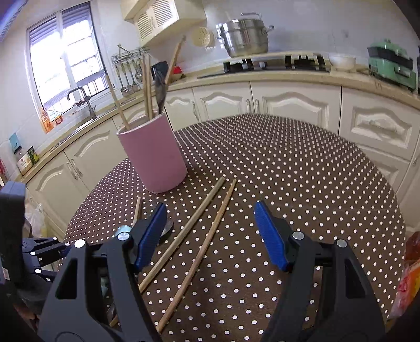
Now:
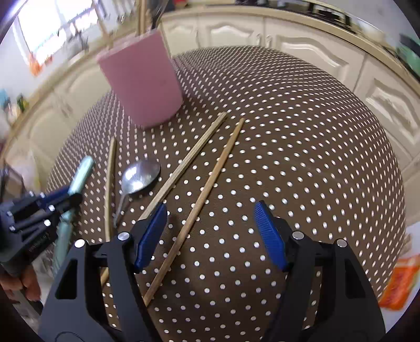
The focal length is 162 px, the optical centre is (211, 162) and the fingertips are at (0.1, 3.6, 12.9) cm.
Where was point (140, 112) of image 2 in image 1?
[153, 180]
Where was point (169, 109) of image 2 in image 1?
[176, 177]
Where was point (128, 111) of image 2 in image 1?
[143, 178]
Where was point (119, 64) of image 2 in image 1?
[136, 139]
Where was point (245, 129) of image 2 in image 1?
[237, 187]
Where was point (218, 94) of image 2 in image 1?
[215, 162]
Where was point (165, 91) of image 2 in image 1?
[172, 163]
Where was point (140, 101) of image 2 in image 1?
[153, 170]
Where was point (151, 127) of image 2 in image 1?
[163, 193]
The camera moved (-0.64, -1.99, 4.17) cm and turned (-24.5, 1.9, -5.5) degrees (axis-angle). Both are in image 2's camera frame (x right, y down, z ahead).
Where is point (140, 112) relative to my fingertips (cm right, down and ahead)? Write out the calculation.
Same point in image 1: (153, 180)
Lens distortion: too large to triangulate
Depth by eye: about 16.9 cm
Right of the camera: about -8.1 cm
Down from the camera: about -5.7 cm
From the fingertips = (right, down, depth) - fingertips = (-8.1, -5.7, 16.9) - (0.1, 3.6, 12.9) = (-8.2, -9.3, 4.0) cm
Is that point where the fingertips would close? no
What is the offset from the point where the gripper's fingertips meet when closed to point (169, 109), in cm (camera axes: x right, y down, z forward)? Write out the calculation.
Same point in image 1: (176, 177)
Lens distortion: small
Corrected for the turn = (176, 177) rotated by (24.5, -1.9, 5.5) degrees = (170, 101)
Parallax in y = 101 - 109 = -8 px, too small to triangulate
Depth by eye: about 18.2 cm
Right of the camera: about -5.0 cm
Down from the camera: about -6.3 cm
From the fingertips = (right, down, depth) - fingertips = (-5.0, -6.3, 18.2) - (0.1, 3.6, 12.9) = (-5.1, -9.9, 5.3) cm
Is that point where the fingertips would close? no
